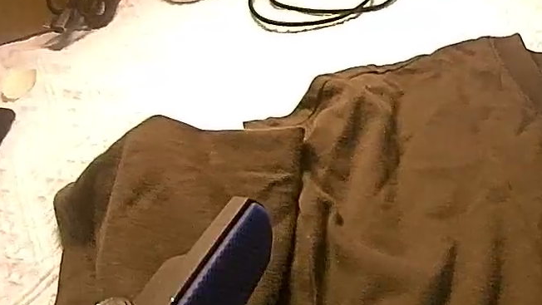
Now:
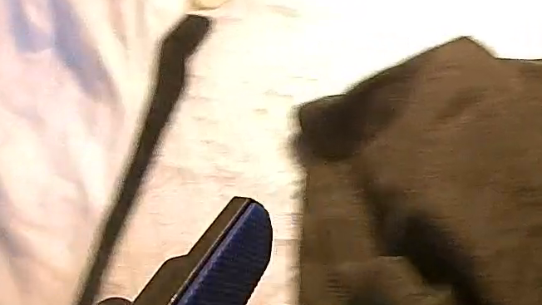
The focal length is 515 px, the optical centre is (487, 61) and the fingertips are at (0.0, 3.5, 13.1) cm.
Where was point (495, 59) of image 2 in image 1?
[190, 134]
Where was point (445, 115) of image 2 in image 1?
[128, 202]
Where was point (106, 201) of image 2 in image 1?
out of view
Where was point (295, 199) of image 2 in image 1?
[54, 282]
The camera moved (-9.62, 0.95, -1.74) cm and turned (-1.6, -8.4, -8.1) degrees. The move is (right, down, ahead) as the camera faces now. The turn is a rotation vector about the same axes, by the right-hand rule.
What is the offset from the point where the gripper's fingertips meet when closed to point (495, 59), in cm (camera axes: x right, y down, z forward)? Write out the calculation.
Match in image 1: (190, 134)
Lens distortion: too large to triangulate
Estimated depth ~ 20.8 cm
Right of the camera = (x - centre x) * depth / focal length = (495 - 487) * 20.8 / 515 = 0.3 cm
Down from the camera = (y - centre y) * depth / focal length = (59 - 61) * 20.8 / 515 = -0.1 cm
From the fingertips = (right, down, depth) - fingertips = (0.3, -0.1, 20.8) - (0.0, 3.5, 13.1) = (0.3, -3.6, 7.7) cm
Between the fingers? no
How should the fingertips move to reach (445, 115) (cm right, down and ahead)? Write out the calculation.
Match in image 1: (128, 202)
Lens distortion: too large to triangulate
Estimated depth ~ 18.5 cm
Right of the camera = (x - centre x) * depth / focal length = (445 - 487) * 18.5 / 515 = -1.5 cm
Down from the camera = (y - centre y) * depth / focal length = (115 - 61) * 18.5 / 515 = 1.9 cm
From the fingertips = (right, down, depth) - fingertips = (-1.5, 1.9, 18.5) - (0.0, 3.5, 13.1) = (-1.5, -1.6, 5.4) cm
Between the fingers? no
